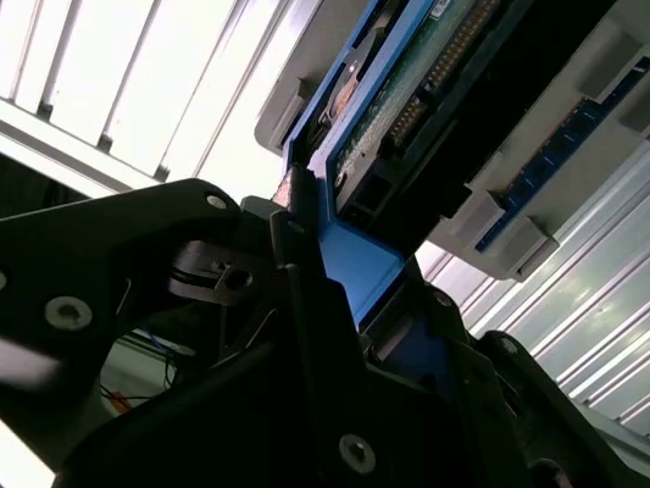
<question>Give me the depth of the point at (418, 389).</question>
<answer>9 centimetres</answer>
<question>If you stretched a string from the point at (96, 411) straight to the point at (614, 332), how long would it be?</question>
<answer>41 centimetres</answer>
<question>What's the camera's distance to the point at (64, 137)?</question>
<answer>30 centimetres</answer>
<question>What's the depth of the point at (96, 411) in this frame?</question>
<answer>7 centimetres</answer>
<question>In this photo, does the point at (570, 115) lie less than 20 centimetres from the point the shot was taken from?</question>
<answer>no</answer>
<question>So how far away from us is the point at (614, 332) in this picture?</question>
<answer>38 centimetres</answer>
